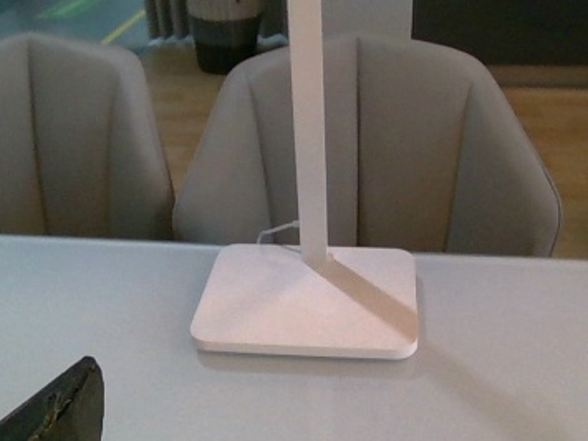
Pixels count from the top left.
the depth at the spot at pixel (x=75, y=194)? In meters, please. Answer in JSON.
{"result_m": 1.024}
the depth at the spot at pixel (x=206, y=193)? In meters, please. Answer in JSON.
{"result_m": 0.877}
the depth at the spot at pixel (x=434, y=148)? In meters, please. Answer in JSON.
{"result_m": 0.914}
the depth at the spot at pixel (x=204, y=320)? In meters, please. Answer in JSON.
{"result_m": 0.660}
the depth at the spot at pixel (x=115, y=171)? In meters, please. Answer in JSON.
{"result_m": 0.971}
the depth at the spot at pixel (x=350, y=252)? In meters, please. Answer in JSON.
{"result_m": 0.750}
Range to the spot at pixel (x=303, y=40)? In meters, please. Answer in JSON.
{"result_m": 0.603}
